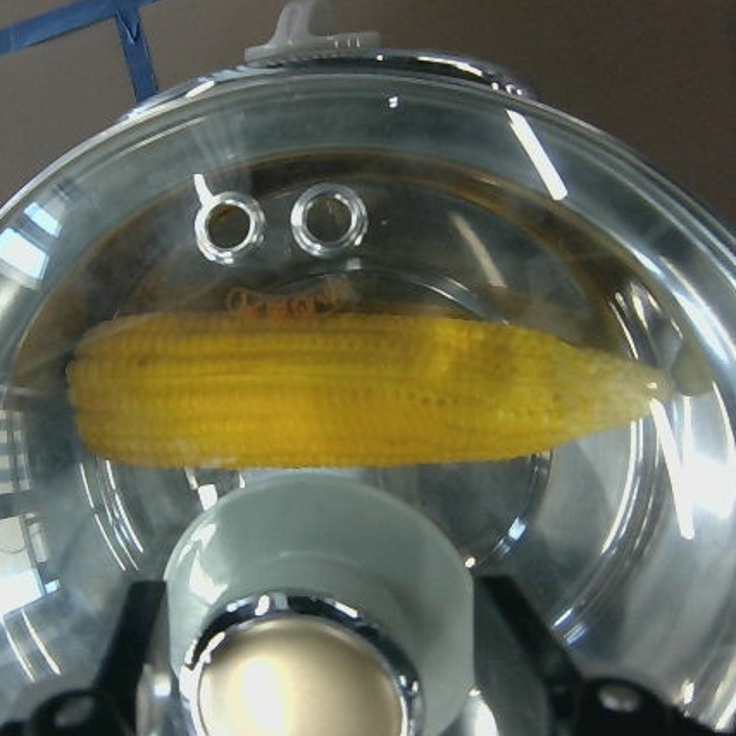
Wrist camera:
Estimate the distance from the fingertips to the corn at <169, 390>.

It measures 102 millimetres.

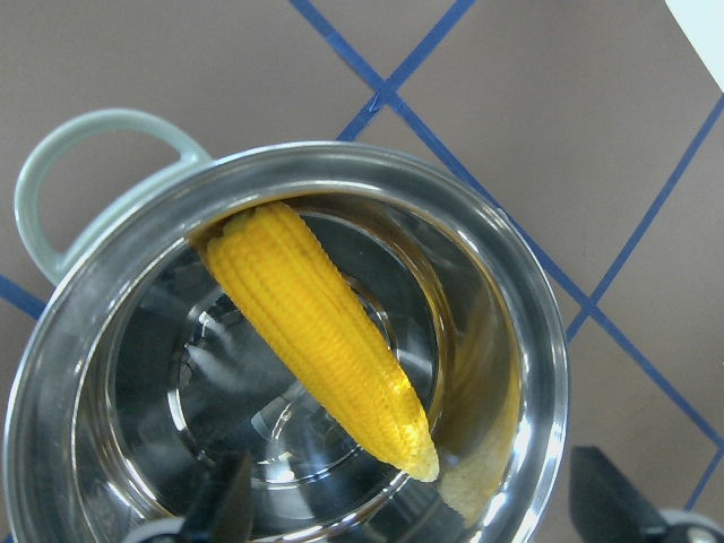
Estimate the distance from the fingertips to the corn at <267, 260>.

It measures 118 millimetres.

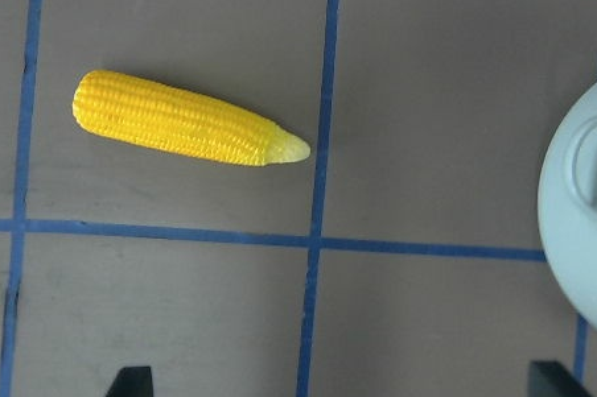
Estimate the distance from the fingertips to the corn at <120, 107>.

It measures 339 millimetres.

